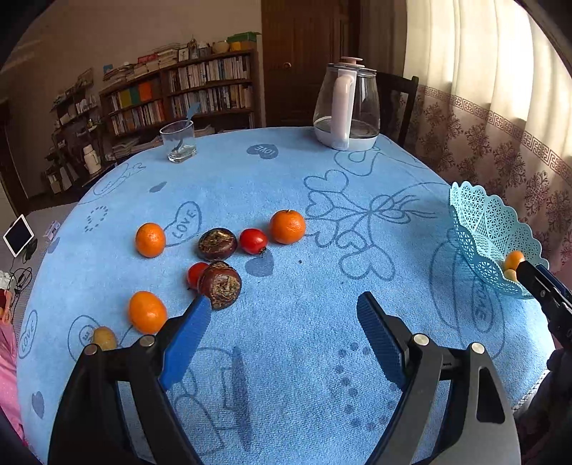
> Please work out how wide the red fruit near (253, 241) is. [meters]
0.029
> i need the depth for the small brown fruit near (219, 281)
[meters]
0.175
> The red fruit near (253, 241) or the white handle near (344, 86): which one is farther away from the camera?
white handle
